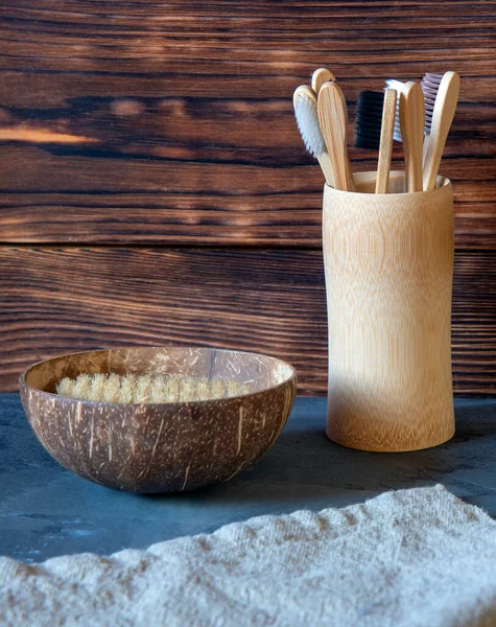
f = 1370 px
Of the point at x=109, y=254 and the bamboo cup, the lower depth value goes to the bamboo cup.
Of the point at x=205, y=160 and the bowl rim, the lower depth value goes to the bowl rim.
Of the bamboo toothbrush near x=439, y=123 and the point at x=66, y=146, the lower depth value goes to the bamboo toothbrush near x=439, y=123.
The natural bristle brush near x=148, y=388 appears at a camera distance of 68 cm.
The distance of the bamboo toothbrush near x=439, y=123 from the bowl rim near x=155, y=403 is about 20 cm.
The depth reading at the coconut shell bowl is 60 cm.
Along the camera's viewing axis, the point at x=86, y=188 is 78 cm out.
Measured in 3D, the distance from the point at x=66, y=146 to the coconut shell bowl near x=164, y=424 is 23 cm.
